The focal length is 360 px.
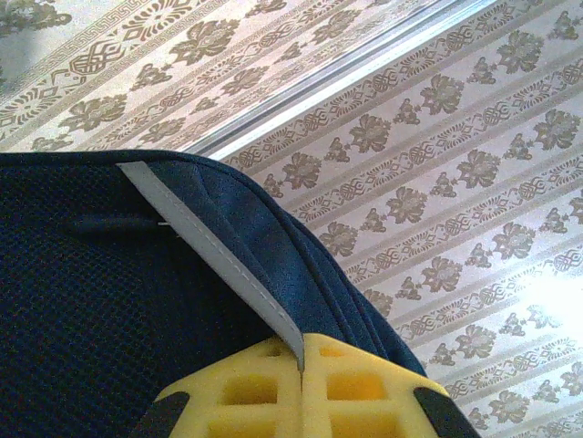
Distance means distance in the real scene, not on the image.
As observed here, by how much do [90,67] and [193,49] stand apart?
96 millimetres

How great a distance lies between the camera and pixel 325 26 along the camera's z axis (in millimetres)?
439

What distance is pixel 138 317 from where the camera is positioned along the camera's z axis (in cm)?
10.5

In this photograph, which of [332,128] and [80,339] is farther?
[332,128]

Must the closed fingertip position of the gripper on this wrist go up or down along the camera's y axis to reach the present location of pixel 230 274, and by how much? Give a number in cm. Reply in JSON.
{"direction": "up", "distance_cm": 2.1}

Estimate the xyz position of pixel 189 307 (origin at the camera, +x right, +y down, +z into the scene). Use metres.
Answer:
(-0.033, 0.027, 0.111)

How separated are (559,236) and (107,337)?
0.72 m

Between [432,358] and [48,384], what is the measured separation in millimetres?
687

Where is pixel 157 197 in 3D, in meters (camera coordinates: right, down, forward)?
(-0.039, -0.006, 0.100)

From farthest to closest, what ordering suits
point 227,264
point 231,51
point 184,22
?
1. point 231,51
2. point 184,22
3. point 227,264

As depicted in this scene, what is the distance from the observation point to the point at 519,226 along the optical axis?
0.61 meters

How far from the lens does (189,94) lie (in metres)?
0.43

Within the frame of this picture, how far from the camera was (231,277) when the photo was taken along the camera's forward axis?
89 millimetres

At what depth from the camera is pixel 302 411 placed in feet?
0.19

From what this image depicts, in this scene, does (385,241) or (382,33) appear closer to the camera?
(382,33)

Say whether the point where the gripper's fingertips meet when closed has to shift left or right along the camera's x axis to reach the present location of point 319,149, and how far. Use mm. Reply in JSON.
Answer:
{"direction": "right", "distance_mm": 42}

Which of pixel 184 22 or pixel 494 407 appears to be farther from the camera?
pixel 494 407

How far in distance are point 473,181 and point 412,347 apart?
1.052ft

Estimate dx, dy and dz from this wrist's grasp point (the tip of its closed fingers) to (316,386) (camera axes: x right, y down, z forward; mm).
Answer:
(2, -4, -29)

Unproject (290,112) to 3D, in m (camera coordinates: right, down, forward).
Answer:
(-0.008, -0.186, 0.618)

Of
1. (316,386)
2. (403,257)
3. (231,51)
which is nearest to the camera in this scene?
(316,386)

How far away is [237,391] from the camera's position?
2.79 inches

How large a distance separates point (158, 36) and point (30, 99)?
0.374 feet

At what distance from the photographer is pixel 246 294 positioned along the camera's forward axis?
0.09 m

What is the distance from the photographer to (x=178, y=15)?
0.28 meters

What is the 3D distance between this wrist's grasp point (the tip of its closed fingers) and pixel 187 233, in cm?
4.3

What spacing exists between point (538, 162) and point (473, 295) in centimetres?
25.2
